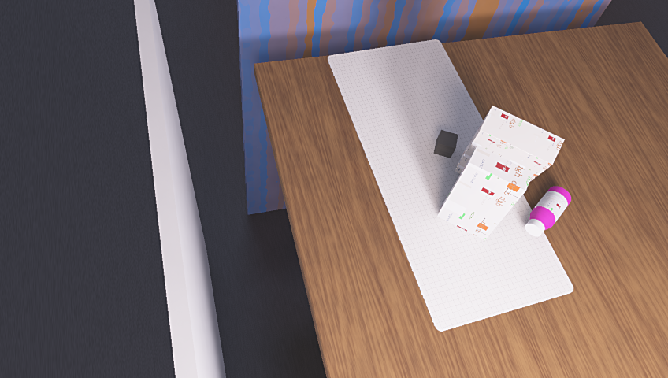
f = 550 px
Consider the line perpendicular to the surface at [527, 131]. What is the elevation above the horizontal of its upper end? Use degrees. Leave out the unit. 68
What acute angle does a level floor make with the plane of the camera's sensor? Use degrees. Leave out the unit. 31
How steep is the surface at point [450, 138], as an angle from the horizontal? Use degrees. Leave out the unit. 0
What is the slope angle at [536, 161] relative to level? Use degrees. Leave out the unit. 70
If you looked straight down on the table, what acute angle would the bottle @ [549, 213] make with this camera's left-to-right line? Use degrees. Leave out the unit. 49
